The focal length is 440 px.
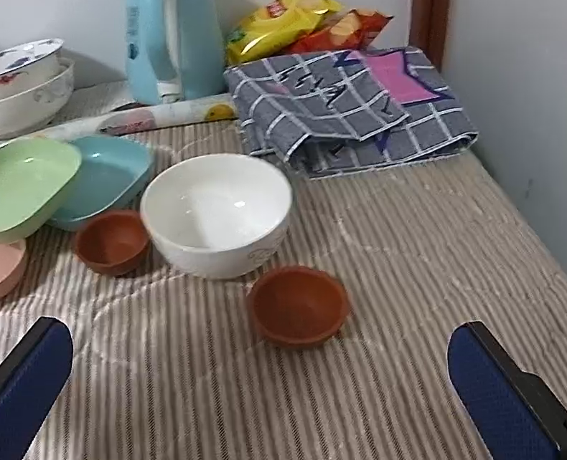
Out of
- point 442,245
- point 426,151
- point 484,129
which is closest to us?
point 442,245

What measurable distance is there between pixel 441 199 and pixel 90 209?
36.6 cm

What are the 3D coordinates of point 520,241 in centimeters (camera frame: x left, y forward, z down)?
(-23.7, 39.7, 1.5)

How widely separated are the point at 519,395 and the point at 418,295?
0.927 ft

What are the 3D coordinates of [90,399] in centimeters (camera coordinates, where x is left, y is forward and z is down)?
(13.7, 28.3, 12.6)

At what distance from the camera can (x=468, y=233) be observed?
16.09 inches

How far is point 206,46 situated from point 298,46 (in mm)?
133

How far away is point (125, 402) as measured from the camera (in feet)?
0.93

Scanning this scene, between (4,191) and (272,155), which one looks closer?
(4,191)

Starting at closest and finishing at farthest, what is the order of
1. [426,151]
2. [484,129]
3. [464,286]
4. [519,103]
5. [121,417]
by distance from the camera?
[121,417], [464,286], [426,151], [519,103], [484,129]

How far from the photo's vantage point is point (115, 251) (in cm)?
38.4

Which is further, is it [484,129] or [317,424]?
[484,129]

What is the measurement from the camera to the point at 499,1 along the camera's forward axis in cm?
52.0

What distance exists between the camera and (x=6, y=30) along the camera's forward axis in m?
0.57

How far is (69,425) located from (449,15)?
77.8 cm

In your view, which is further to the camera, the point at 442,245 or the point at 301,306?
the point at 442,245

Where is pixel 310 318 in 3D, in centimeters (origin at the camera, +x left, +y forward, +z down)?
(-2.1, 33.0, 6.7)

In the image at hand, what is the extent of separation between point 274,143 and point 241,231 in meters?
0.11

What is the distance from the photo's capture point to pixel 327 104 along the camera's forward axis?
505mm

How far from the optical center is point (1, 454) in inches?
2.68

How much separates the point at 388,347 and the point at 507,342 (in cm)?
10.1

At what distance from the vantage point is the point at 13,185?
1.331 feet

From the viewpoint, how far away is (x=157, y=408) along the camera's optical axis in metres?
0.28
